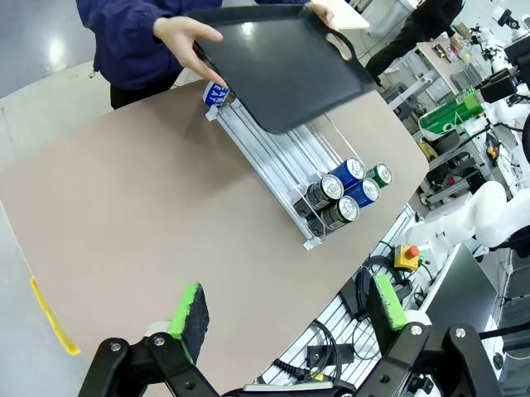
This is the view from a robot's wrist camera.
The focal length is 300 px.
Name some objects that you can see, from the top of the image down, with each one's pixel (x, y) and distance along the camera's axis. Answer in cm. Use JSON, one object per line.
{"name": "blue can", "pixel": [214, 94], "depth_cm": 63.9}
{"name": "metal can rack", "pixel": [289, 162], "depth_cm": 70.2}
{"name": "blue can", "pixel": [351, 171], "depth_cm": 58.6}
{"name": "green can", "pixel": [381, 173], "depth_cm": 62.7}
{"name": "blue can", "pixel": [367, 192], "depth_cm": 58.5}
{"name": "black can", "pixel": [320, 194], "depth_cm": 57.0}
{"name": "black can", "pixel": [339, 214], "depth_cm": 56.1}

